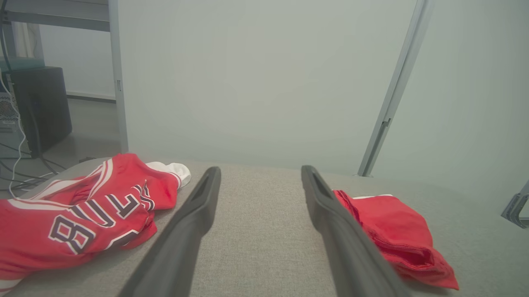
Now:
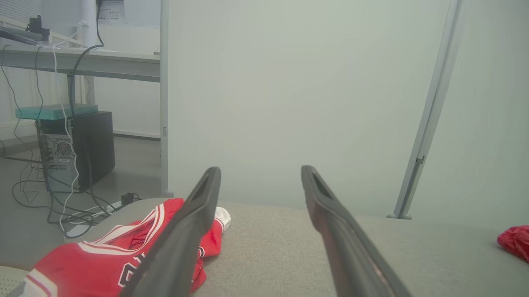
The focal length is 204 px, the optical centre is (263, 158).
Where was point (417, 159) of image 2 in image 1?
[383, 122]
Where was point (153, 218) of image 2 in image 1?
[99, 173]
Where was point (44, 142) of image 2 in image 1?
out of view
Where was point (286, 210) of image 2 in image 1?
[251, 168]
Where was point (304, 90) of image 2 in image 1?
[275, 42]
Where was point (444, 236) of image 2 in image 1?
[400, 191]
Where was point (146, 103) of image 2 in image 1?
[104, 59]
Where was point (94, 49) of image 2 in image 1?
out of view
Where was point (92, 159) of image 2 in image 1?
[42, 120]
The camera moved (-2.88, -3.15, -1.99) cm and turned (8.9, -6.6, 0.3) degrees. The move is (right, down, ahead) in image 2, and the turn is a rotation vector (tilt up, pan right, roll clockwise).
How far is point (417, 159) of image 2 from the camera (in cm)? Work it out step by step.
In image 1: (383, 122)
Lens distortion: small
With the camera's turn undone = (383, 122) rotated by (-8.9, 6.6, -0.3) degrees = (415, 152)
Parallax in y = 152 − 159 = -7 px, too small to triangulate
Estimated depth ≈ 77.5 cm
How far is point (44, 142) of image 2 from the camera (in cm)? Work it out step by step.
In image 1: out of view, so can't triangulate
Estimated depth ≈ 105.7 cm
